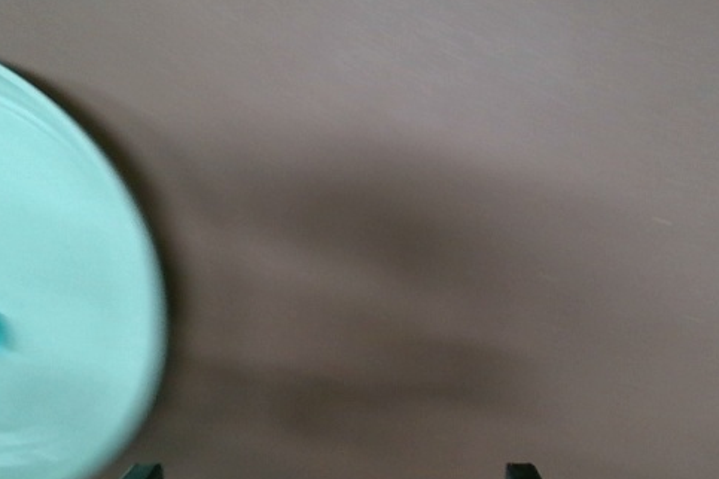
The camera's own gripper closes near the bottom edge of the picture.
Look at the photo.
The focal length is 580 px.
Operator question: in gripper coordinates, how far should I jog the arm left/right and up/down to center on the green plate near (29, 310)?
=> 13.7 cm left, then 3.2 cm up.
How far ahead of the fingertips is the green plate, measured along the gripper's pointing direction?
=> 8.4 cm.
